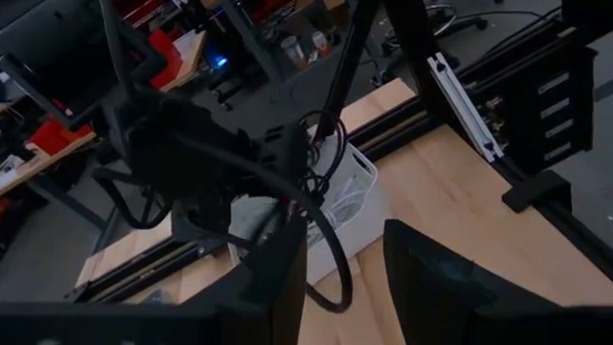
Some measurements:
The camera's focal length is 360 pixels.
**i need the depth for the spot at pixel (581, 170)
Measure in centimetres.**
126 centimeters

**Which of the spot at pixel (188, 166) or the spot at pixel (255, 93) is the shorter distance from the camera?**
the spot at pixel (188, 166)

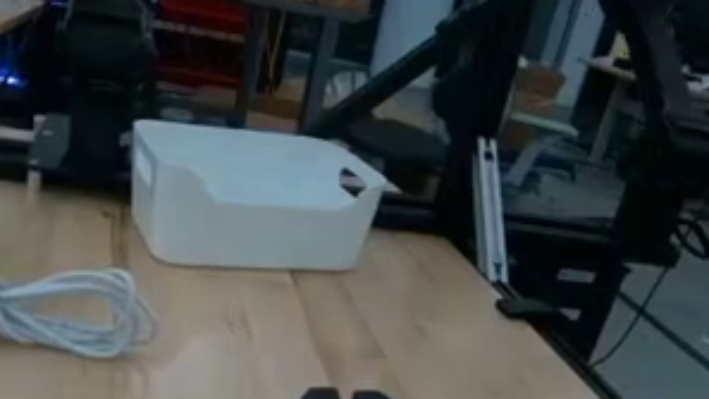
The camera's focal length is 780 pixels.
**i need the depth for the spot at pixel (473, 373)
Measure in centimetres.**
53 centimeters

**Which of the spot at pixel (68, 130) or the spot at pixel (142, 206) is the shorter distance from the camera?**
the spot at pixel (142, 206)

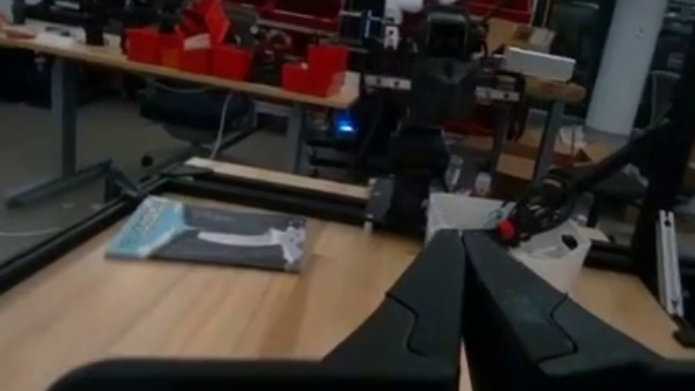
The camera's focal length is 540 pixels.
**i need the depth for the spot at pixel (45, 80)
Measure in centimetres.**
425 centimeters

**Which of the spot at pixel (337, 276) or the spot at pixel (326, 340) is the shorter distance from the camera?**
the spot at pixel (326, 340)

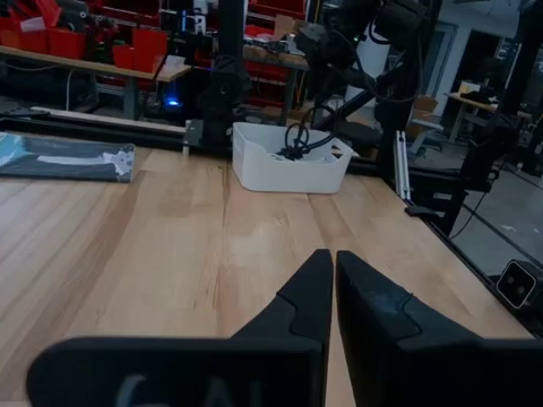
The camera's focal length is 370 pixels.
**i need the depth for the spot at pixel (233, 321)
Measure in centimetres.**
33 centimeters

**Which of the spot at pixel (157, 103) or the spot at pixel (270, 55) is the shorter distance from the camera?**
the spot at pixel (270, 55)

